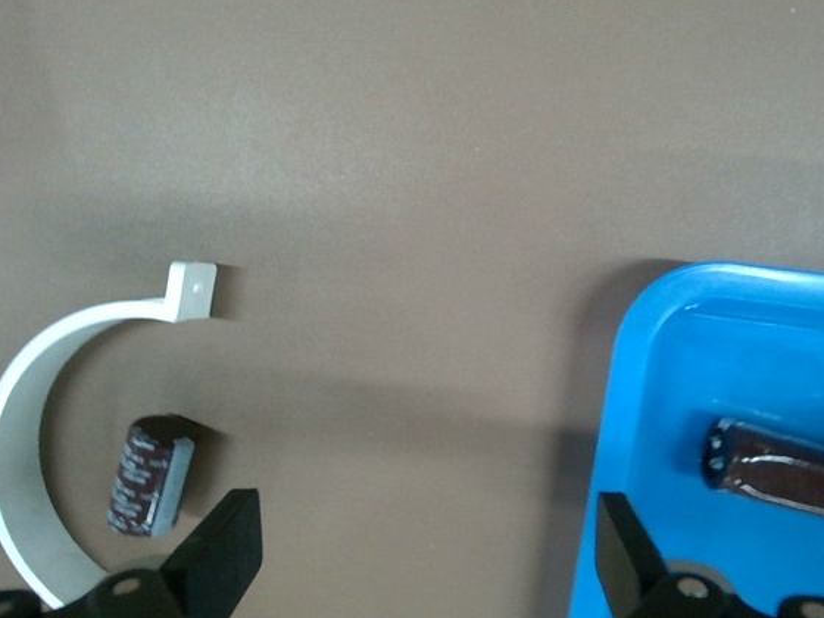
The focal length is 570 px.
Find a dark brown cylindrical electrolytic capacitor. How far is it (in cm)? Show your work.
Pixel: (755, 462)
Endpoints: (787, 507), (805, 442)
Span in pixels = √((805 - 787)² + (507 - 442)²) = 67 px
True span ≈ 2.6 cm
Depth = focal length × true span / span in pixels = 570 × 2.6 / 67 = 22.1 cm
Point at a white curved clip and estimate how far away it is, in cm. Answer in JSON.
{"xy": [58, 571], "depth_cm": 26.9}
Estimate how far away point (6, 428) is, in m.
0.258
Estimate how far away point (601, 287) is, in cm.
24.4
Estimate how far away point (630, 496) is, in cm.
25.3
